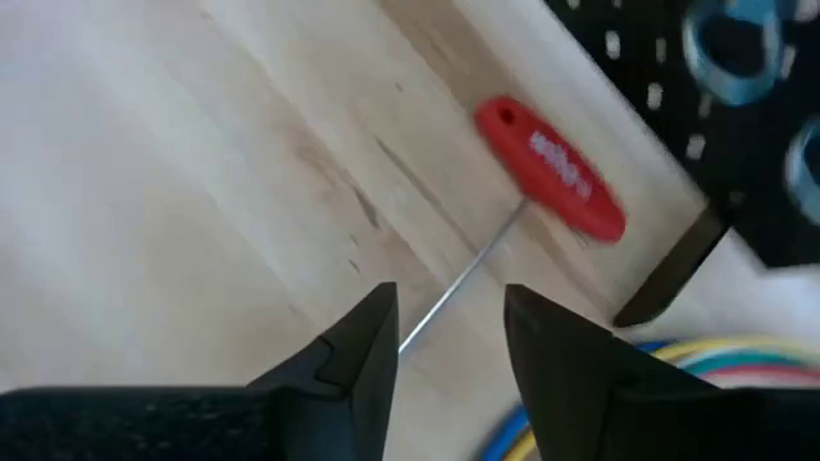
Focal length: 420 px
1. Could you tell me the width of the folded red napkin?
I don't see any folded red napkin in this image.
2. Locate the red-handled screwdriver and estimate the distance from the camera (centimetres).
(551, 172), 15.5 cm
